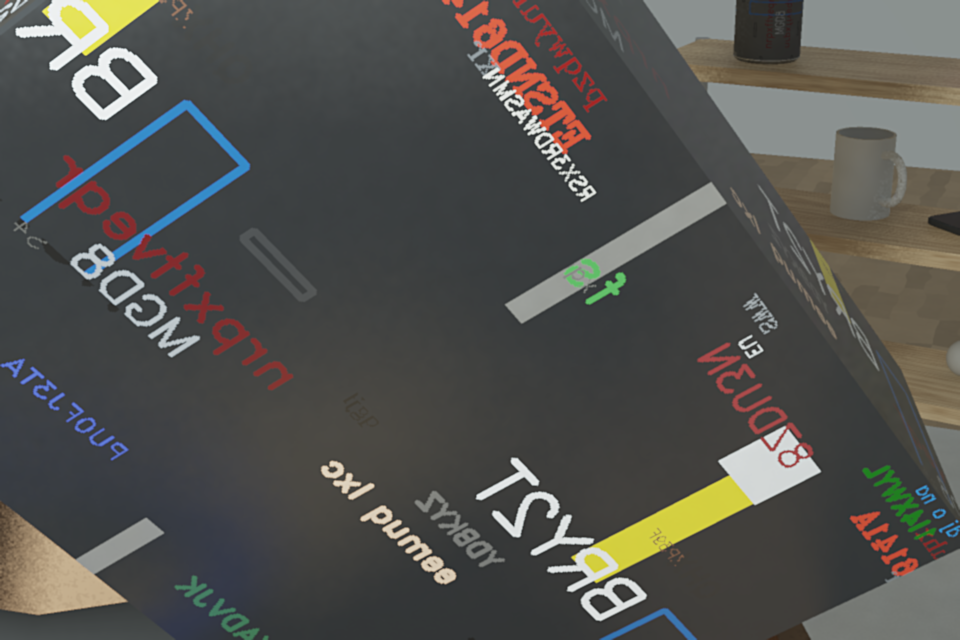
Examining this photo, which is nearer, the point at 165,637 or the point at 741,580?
the point at 741,580

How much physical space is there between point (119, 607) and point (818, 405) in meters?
0.197

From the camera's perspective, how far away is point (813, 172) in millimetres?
4669

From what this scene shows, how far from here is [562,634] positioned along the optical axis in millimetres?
314

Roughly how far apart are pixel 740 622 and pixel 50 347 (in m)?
0.154

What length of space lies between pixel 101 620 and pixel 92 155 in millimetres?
171

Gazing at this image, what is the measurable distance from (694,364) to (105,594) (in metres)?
0.288

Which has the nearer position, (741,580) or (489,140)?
(489,140)

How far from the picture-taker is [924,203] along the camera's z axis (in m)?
4.322

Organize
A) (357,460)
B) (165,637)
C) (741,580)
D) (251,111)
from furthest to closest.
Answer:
(165,637)
(741,580)
(357,460)
(251,111)

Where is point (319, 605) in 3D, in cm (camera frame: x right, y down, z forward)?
(-3.4, 6.0, 30.7)

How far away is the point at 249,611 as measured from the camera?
307 millimetres

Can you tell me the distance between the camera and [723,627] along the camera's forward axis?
31.3cm

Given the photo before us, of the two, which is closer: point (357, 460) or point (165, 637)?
point (357, 460)

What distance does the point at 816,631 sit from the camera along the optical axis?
562mm

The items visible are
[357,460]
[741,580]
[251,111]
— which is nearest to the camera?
[251,111]

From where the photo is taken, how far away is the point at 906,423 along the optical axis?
1.002ft

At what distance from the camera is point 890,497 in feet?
0.959

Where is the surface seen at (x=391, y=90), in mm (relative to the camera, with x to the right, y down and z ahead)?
(-14, -37, 237)

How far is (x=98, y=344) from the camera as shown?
26.5 centimetres

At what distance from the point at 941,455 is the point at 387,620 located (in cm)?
46.4

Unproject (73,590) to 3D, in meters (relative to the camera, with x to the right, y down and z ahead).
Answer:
(-0.136, 0.091, 0.490)

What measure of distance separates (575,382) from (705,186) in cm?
4.7
